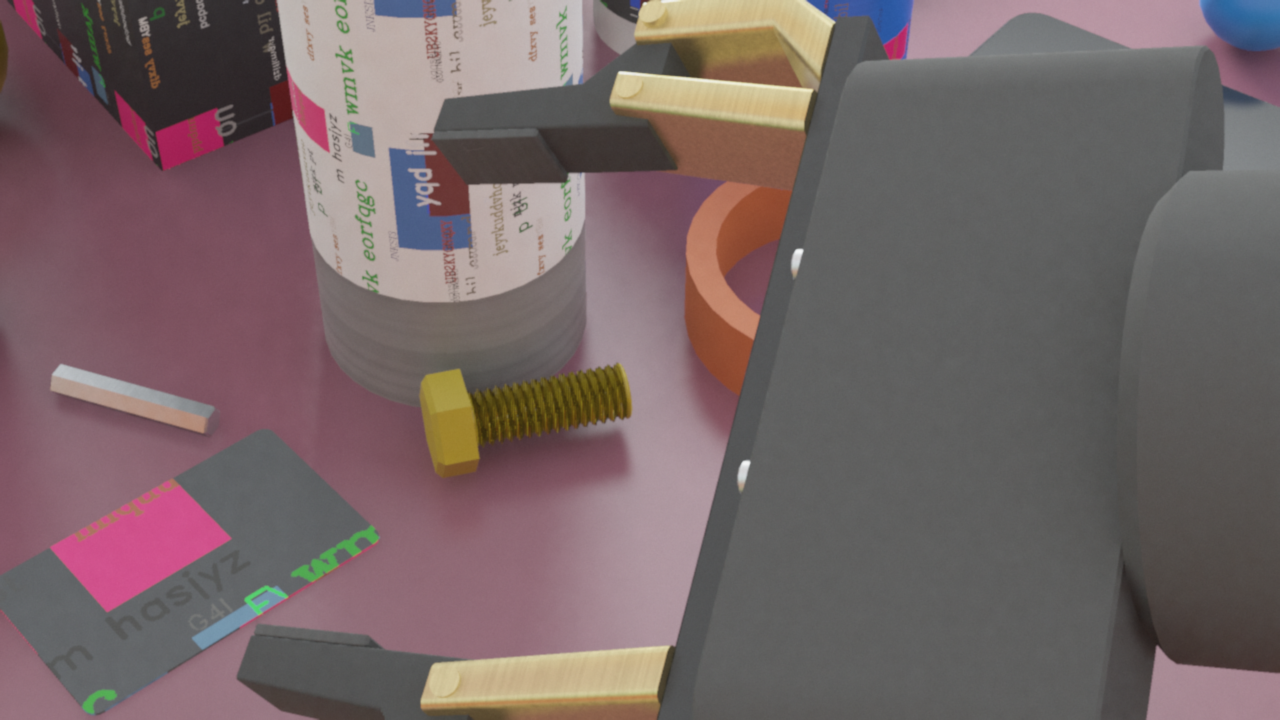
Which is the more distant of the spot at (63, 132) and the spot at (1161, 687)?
the spot at (63, 132)
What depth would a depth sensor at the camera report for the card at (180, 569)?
19.8 inches
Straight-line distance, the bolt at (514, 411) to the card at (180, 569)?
3.7 inches
